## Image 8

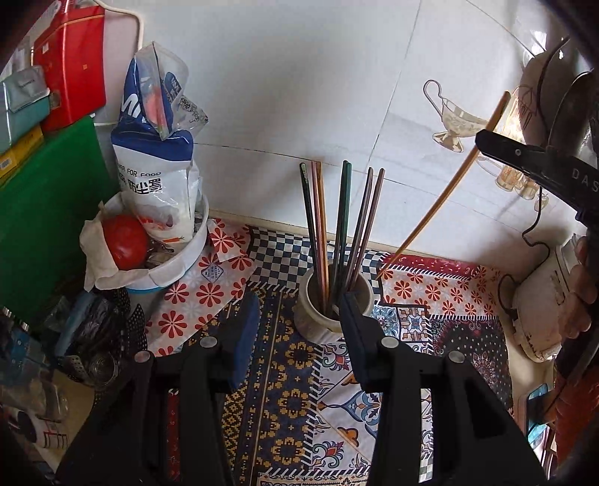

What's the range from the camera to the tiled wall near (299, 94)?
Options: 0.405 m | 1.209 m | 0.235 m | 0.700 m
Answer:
0.235 m
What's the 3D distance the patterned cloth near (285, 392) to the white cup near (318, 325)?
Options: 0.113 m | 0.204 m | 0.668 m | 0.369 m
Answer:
0.113 m
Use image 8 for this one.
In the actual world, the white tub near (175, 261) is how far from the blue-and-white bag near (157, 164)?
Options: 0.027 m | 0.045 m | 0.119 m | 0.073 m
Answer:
0.119 m
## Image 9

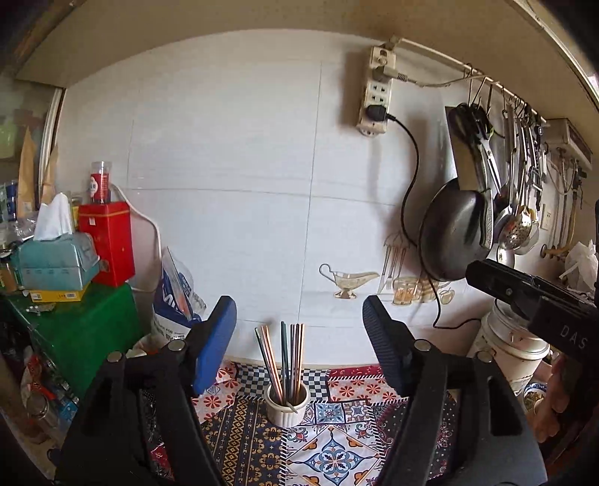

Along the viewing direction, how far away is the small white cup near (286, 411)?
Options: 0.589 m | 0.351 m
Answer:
0.351 m
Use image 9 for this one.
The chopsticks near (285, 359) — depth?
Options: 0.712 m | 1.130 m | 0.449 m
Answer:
0.449 m
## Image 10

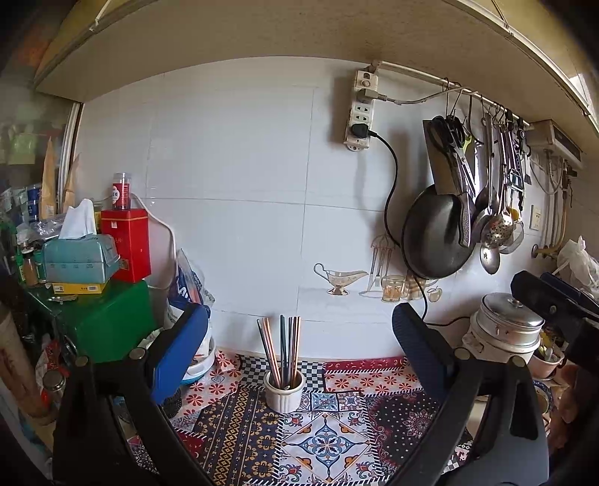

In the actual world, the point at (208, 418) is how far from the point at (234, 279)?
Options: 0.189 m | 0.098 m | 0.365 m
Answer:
0.365 m
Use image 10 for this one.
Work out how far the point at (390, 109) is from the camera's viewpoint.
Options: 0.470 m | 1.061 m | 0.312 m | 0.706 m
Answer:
0.470 m
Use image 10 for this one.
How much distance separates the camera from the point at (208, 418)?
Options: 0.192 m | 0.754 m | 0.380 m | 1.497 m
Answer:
0.380 m
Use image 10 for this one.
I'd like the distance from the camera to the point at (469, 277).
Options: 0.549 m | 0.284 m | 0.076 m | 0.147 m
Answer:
0.549 m
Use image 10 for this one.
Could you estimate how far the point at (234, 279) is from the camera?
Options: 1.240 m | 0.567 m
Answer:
0.567 m
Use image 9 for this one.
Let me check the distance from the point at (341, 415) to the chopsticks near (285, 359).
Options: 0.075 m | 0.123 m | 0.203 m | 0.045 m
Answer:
0.203 m
